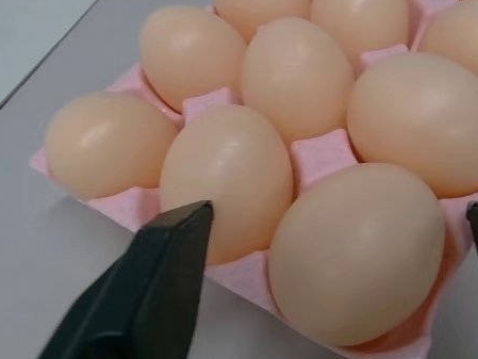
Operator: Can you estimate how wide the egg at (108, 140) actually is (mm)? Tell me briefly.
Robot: From the image, the width of the egg at (108, 140) is estimated at 38 millimetres.
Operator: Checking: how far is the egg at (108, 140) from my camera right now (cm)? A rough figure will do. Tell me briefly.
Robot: In camera coordinates, the egg at (108, 140) has a depth of 12 centimetres.
